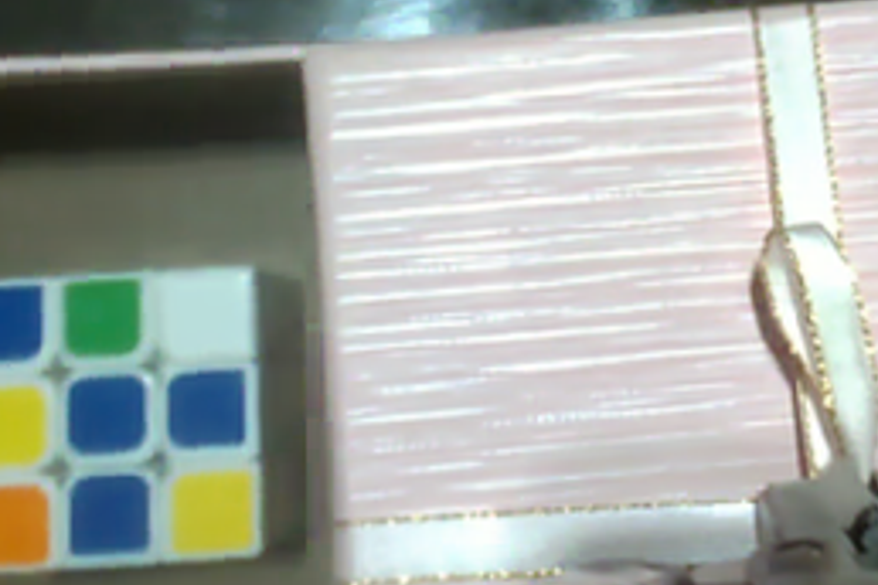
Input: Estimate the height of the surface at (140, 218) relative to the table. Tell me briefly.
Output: Measured up from the table, the surface at (140, 218) is at 0.0 inches.
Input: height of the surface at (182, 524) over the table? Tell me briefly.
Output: Measured up from the table, the surface at (182, 524) is at 1.1 inches.
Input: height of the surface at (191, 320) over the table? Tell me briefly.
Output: Relative to the table, the height of the surface at (191, 320) is 1.0 inches.
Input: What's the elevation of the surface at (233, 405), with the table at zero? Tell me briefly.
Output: Relative to the table, the height of the surface at (233, 405) is 1.0 inches.
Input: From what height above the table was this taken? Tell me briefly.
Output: The lens's height over the table is 14.3 inches.
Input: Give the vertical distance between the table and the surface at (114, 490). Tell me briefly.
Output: Relative to the table, the height of the surface at (114, 490) is 1.1 inches.
